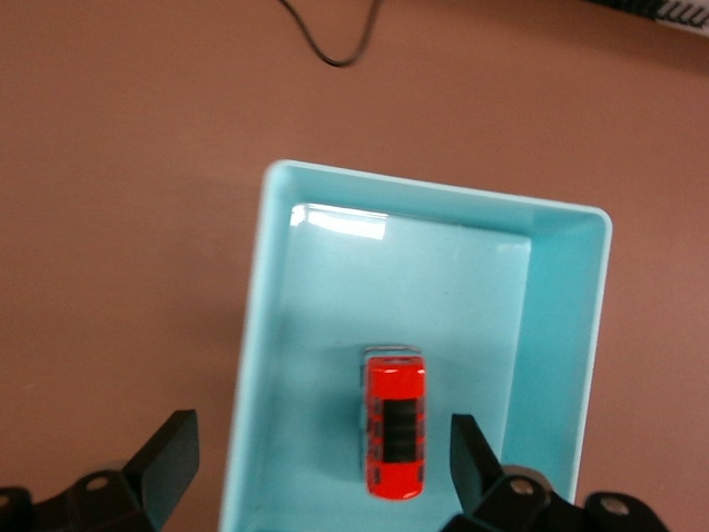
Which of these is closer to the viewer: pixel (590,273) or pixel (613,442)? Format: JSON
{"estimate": "pixel (590,273)"}
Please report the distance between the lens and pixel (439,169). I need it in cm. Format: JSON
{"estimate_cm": 39.3}
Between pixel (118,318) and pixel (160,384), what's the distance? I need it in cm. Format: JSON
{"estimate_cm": 6.8}
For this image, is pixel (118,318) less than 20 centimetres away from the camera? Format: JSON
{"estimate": false}
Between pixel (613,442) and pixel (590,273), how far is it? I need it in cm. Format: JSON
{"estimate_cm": 20.5}
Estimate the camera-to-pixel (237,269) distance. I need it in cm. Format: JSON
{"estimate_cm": 38.0}
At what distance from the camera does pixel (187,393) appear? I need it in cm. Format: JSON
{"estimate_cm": 37.6}
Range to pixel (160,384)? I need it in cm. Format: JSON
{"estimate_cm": 37.5}
